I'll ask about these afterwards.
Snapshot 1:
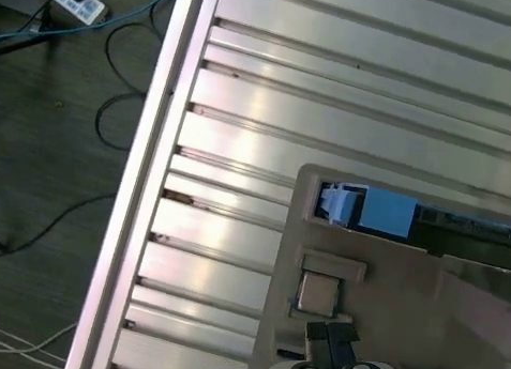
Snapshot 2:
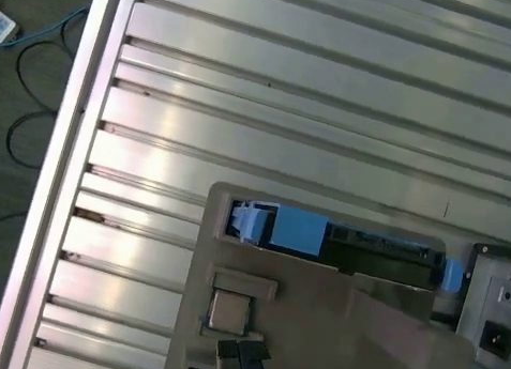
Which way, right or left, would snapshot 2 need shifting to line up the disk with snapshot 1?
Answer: Right.
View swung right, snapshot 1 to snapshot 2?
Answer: Yes.
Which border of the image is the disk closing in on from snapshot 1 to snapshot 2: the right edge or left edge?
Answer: Left edge.
